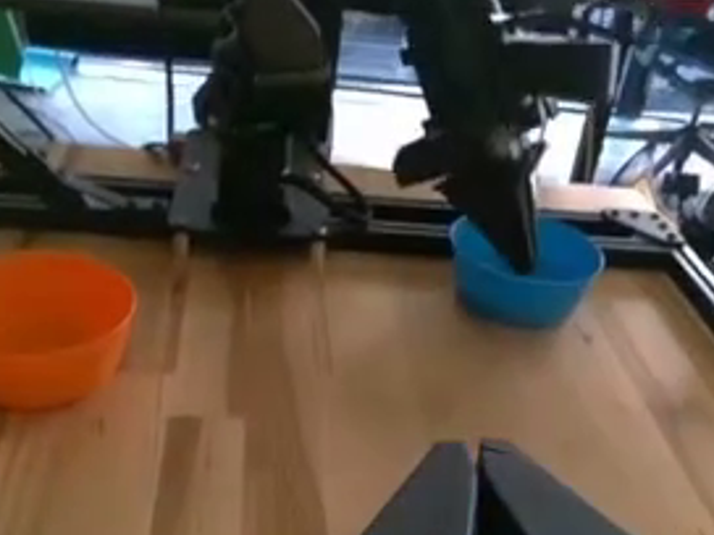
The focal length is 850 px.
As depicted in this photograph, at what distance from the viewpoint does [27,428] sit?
475 mm

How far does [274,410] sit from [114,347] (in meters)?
0.100

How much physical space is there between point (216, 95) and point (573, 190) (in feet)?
1.282

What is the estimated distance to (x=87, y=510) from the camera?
42.6 centimetres

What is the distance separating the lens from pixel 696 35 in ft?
10.631

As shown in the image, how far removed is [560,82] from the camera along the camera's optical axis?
0.463 m

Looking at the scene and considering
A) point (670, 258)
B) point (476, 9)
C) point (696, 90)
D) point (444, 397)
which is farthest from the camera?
point (696, 90)

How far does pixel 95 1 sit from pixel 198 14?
0.404 ft

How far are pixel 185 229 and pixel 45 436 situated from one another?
9.20 inches

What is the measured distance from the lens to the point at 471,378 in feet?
1.869

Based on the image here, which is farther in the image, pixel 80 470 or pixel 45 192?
pixel 45 192

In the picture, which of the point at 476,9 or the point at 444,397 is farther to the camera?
the point at 444,397

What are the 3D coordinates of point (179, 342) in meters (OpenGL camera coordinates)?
(-0.116, -0.050, -0.567)

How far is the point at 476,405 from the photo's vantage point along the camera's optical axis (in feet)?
1.781

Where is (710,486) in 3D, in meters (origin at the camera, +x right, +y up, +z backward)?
(0.214, -0.133, -0.498)

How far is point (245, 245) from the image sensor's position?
68.7cm

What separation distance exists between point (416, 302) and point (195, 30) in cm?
55.8

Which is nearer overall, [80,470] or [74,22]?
[80,470]

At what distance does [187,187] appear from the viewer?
0.709m

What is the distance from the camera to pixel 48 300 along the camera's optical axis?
0.549 meters

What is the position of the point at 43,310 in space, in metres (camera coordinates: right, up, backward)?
(-0.198, -0.028, -0.549)

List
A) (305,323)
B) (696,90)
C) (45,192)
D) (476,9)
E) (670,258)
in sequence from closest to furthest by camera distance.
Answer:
(476,9) → (305,323) → (45,192) → (670,258) → (696,90)

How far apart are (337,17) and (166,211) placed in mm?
517
